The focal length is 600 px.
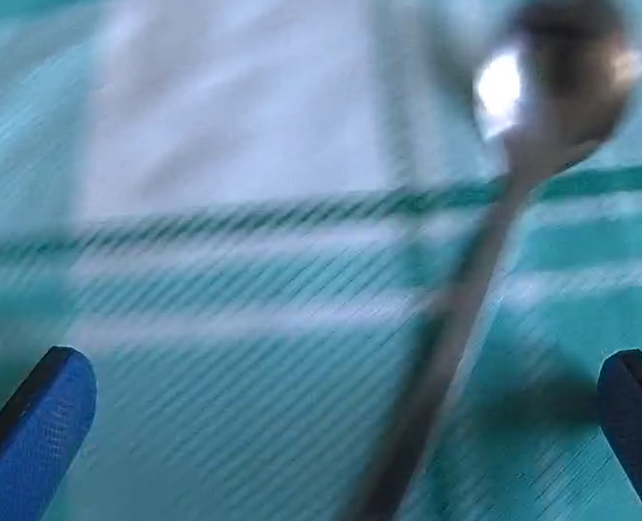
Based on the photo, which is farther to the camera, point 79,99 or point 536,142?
point 79,99

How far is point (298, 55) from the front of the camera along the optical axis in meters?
0.143

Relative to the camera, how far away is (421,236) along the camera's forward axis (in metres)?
0.126

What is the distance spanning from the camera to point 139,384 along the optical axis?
0.123 meters

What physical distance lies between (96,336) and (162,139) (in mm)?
49

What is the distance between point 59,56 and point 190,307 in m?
0.085

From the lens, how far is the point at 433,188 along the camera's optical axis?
5.09 inches

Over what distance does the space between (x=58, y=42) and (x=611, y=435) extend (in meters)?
0.170

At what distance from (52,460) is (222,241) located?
59mm

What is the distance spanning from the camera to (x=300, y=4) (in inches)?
5.84

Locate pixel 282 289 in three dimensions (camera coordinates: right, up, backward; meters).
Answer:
(-0.008, -0.006, -0.126)

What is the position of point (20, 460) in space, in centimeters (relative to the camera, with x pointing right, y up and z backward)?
(-4.8, -3.3, -8.5)

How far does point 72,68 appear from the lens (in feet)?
0.492

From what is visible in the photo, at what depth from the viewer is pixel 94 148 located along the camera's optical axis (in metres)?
0.141

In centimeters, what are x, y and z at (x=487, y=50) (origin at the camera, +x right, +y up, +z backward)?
(4.1, 5.1, -13.8)

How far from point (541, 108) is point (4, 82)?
5.70 inches

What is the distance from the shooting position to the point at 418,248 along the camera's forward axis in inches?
4.95

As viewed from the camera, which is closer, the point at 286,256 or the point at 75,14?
the point at 286,256

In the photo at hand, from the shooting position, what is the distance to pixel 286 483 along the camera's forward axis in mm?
114

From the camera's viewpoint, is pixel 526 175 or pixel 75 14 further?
pixel 75 14
